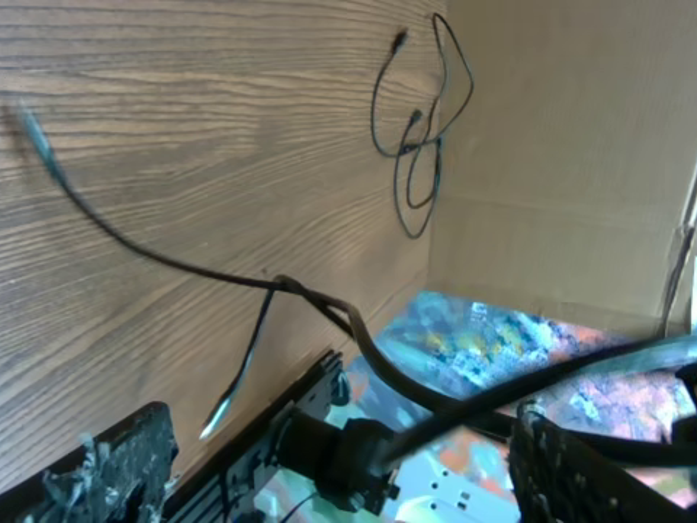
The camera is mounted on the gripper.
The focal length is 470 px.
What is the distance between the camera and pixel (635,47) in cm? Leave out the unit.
72.4

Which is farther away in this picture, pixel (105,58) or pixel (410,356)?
pixel (410,356)

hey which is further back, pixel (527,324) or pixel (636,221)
pixel (527,324)

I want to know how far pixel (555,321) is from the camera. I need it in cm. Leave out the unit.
93.5

